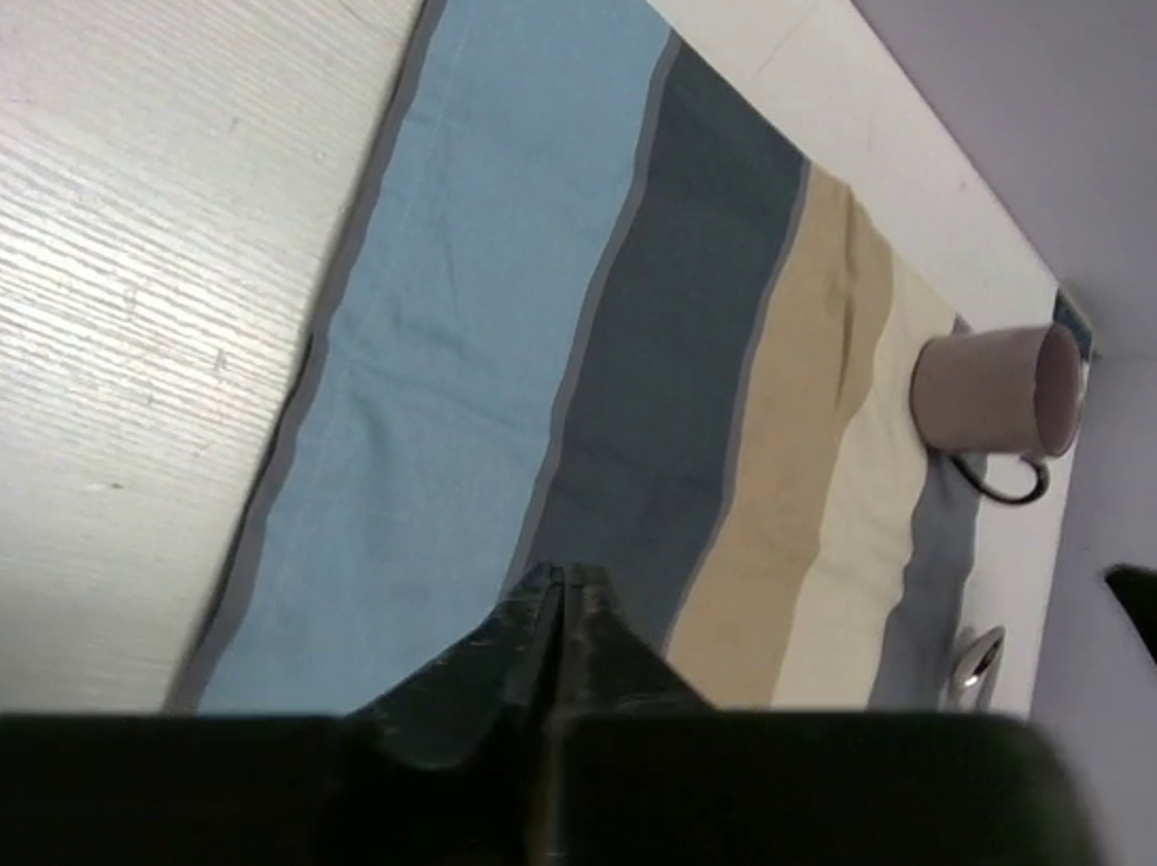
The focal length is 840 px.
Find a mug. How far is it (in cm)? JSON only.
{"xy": [998, 391], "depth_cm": 53.8}
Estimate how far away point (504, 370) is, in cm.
35.1
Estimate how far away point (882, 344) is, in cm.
54.9
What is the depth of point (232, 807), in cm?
3.2
